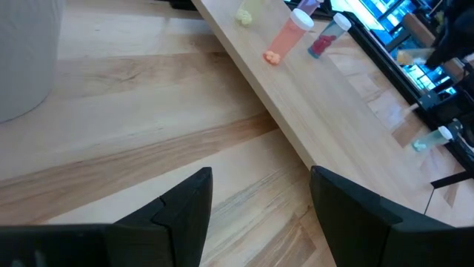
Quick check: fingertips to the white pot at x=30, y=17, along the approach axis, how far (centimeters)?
4.6 centimeters

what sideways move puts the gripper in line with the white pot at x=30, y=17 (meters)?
left 0.123 meters

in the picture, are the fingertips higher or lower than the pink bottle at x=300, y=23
lower

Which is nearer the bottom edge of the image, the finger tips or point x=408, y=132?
the finger tips

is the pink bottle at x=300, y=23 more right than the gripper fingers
yes

